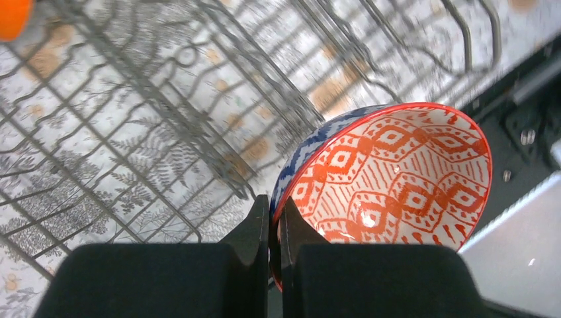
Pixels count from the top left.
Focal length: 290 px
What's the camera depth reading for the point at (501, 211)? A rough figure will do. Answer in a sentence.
The camera sees the point at (501, 211) at a depth of 0.37 metres.
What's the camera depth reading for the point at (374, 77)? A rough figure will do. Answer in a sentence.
The camera sees the point at (374, 77) at a depth of 0.34 metres.
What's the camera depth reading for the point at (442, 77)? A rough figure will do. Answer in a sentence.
The camera sees the point at (442, 77) at a depth of 0.34 metres.
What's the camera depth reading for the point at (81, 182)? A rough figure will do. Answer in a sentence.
The camera sees the point at (81, 182) at a depth of 0.33 metres.
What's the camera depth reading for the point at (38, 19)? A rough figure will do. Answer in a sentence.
The camera sees the point at (38, 19) at a depth of 0.30 metres.
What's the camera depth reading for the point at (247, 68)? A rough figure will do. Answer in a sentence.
The camera sees the point at (247, 68) at a depth of 0.32 metres.
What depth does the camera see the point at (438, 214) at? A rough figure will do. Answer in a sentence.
The range from the camera to the point at (438, 214) is 0.17 metres.
